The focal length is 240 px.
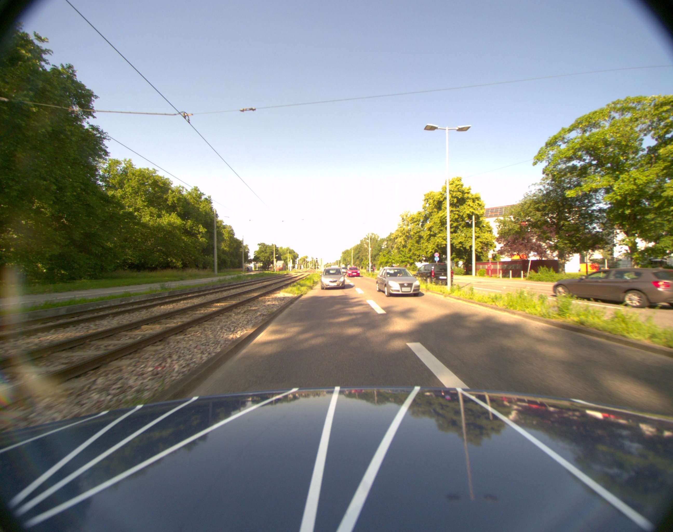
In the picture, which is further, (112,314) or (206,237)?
(206,237)

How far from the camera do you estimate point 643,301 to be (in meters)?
8.11

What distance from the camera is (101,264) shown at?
83.8 ft

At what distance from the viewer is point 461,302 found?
9.67 m

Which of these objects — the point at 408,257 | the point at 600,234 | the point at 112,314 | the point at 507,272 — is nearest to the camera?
the point at 112,314

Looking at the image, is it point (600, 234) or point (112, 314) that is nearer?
point (112, 314)

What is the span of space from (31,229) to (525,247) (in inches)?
2329

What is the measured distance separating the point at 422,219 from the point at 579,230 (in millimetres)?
36988

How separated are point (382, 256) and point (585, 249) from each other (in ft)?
196

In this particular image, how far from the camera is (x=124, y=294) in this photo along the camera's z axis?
41.4 feet

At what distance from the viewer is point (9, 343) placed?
4.77m

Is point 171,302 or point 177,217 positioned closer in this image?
point 171,302

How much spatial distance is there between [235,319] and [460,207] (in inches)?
1621

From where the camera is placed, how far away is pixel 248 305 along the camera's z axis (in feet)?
32.2

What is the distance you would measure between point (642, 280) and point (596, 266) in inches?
3358

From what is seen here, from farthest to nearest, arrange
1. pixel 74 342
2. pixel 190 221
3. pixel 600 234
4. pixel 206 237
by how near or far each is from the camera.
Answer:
pixel 206 237 → pixel 190 221 → pixel 600 234 → pixel 74 342

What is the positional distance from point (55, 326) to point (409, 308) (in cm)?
1119

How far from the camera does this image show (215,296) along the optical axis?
521 inches

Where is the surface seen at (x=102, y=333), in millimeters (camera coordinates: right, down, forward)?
(-5804, 1607, 5824)

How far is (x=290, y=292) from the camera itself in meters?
13.3

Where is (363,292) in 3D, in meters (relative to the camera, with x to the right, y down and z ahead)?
(1.71, 1.54, 15.56)

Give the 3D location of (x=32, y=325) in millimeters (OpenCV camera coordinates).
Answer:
(-8259, 1522, 6387)

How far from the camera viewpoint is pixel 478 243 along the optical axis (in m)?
37.6
